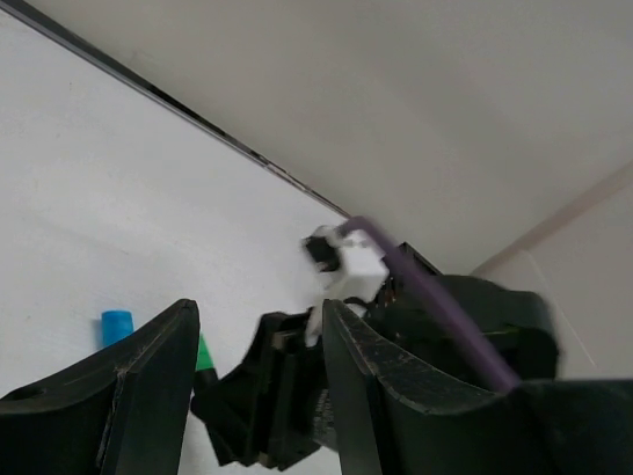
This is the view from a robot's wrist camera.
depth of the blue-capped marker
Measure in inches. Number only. 14.4
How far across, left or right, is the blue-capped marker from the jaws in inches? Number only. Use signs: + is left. +4.8
